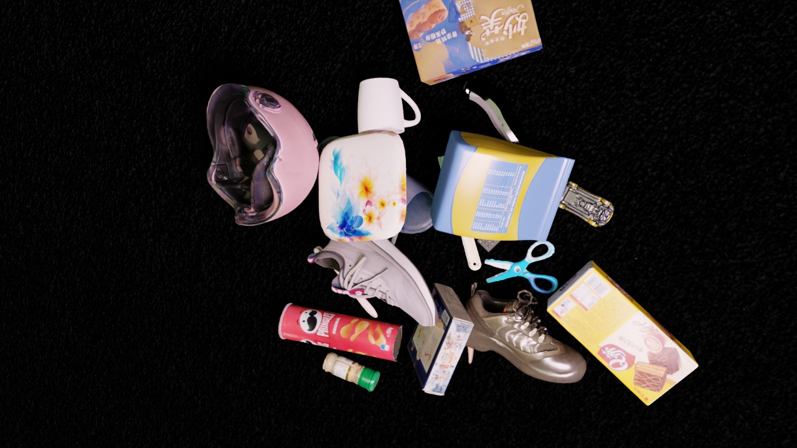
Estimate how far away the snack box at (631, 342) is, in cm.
96.6
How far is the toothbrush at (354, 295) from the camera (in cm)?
111.3
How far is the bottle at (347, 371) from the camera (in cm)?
112.7
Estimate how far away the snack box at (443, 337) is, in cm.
101.2
